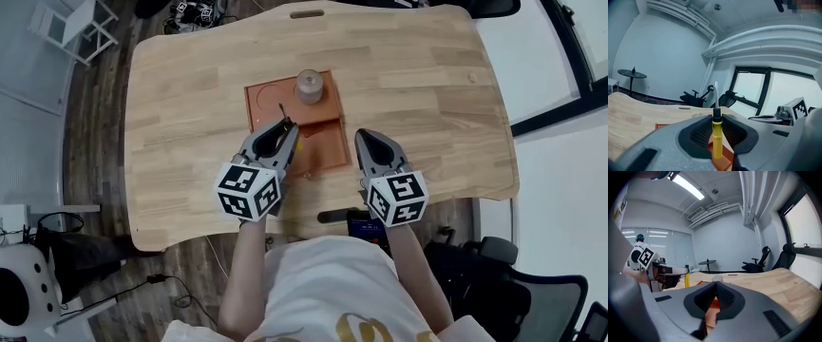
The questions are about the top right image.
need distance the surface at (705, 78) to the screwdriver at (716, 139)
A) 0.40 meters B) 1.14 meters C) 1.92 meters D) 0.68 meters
C
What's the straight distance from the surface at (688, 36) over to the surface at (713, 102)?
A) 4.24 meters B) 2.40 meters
B
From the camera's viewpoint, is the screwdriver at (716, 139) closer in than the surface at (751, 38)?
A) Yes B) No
A
